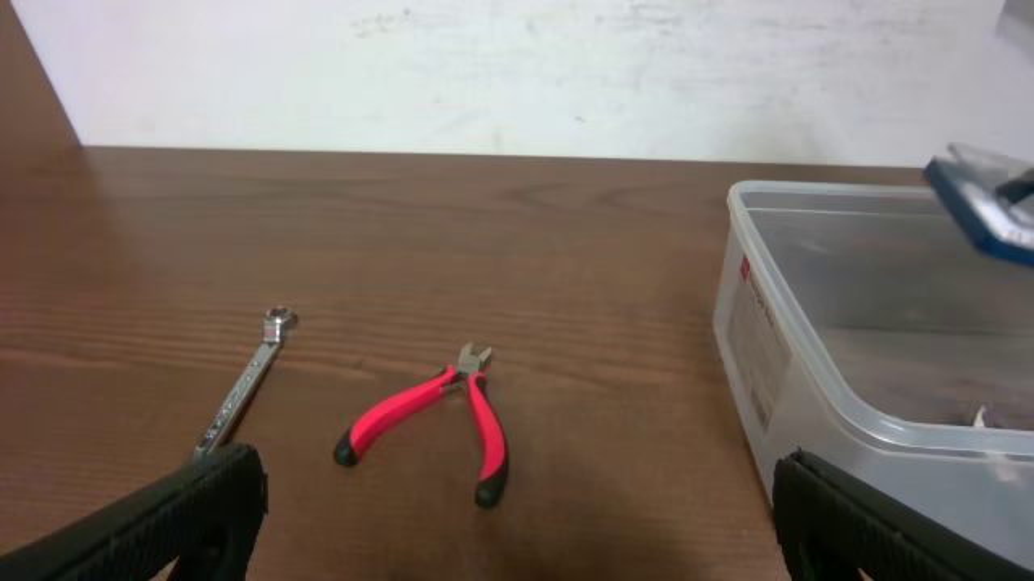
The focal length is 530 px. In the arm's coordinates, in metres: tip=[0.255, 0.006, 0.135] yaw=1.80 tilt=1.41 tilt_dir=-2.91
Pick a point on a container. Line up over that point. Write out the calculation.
Container: at (874, 320)
Where the gripper would land: below the picture
Offset right in the picture: about 0.238 m
Offset up in the picture: about 0.216 m
Picture right, in the arm's axes = (cos(yaw), sin(yaw)) = (cos(1.80), sin(1.80)) = (-0.227, 0.974)
Picture up, in the arm's axes = (-sin(yaw), cos(yaw)) = (-0.974, -0.227)
Move = offset right * picture right + offset up * picture up = 0.238 * (-0.227, 0.974) + 0.216 * (-0.974, -0.227) = (-0.264, 0.183) m
Goal = tip + move = (0.255, 0.006) + (-0.264, 0.183) = (-0.009, 0.189) m
Length of the move = sqrt((-0.264)^2 + 0.183^2) = 0.321 m
Lined up already (within 0.02 m)? 0.321 >= 0.02, so no
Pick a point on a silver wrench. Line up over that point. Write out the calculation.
Silver wrench: at (281, 320)
Where the gripper would land: below the picture
Offset right in the picture: about -0.157 m
Offset up in the picture: about 0.209 m
Picture right, in the arm's axes = (cos(yaw), sin(yaw)) = (cos(1.80), sin(1.80)) = (-0.227, 0.974)
Picture up, in the arm's axes = (-sin(yaw), cos(yaw)) = (-0.974, -0.227)
Move = offset right * picture right + offset up * picture up = -0.157 * (-0.227, 0.974) + 0.209 * (-0.974, -0.227) = (-0.168, -0.200) m
Goal = tip + move = (0.255, 0.006) + (-0.168, -0.200) = (0.087, -0.194) m
Length of the move = sqrt((-0.168)^2 + (-0.200)^2) = 0.261 m
Lined up already (within 0.02 m)? 0.261 >= 0.02, so no
